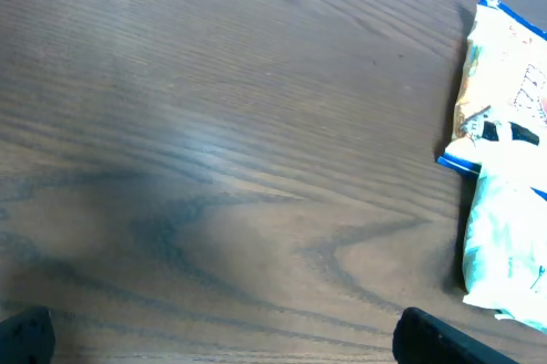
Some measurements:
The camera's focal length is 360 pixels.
**Along the approach direction, how far is the packet at 515,95 past the fingertips, in inches? Digits only.**
10.5

**Could you tell me how far to the left or right the packet at 515,95 is from the fingers, in inches? Digits only. Count right as positive.**
10.6

**How much up-down offset separates the packet at 515,95 from the TCP's approach line in the tool frame, in inches? Digits only. Use signs: + is down.**
-0.6

